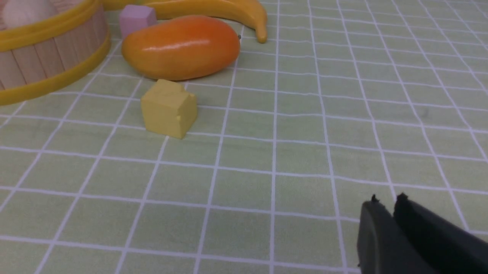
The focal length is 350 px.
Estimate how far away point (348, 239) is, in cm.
25.0
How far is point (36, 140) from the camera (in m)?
0.302
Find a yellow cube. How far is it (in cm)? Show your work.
Pixel: (169, 108)
Opposite edges: (140, 101), (197, 115)
Apparent size = √((197 − 140)² + (115 − 101)²) = 59 px
Real size ≈ 5.3 cm
Distance = focal length × real size ÷ apparent size = 350 × 5.3 ÷ 59 = 31.4 cm
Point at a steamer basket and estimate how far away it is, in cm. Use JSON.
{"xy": [45, 28], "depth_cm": 31.3}
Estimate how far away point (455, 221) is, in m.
0.266
